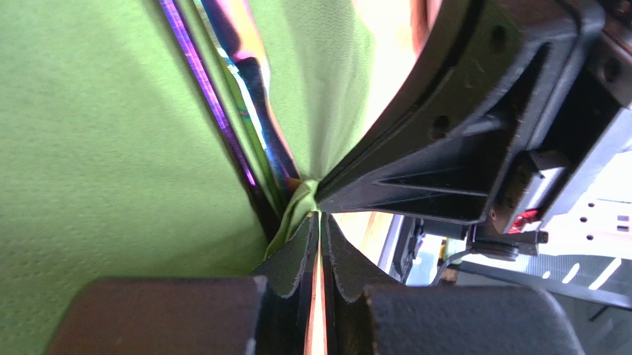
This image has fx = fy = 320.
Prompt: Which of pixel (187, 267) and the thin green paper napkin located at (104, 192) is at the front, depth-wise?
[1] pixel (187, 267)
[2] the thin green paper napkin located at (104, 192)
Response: [2]

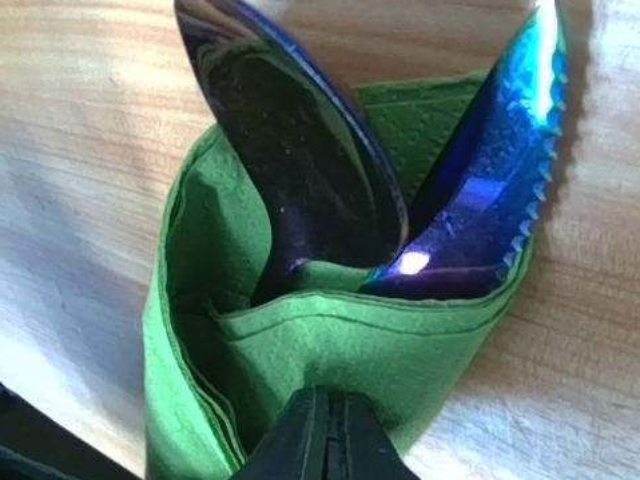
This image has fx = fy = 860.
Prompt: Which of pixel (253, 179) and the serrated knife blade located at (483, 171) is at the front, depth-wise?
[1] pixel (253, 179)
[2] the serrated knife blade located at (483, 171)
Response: [2]

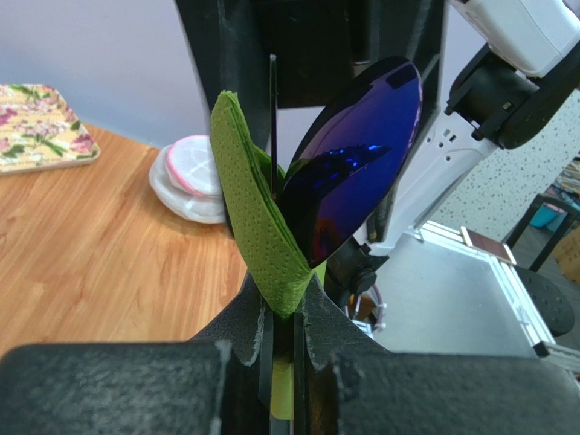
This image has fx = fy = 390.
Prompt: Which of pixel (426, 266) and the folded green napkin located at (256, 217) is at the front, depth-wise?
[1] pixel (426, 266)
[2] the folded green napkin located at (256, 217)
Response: [2]

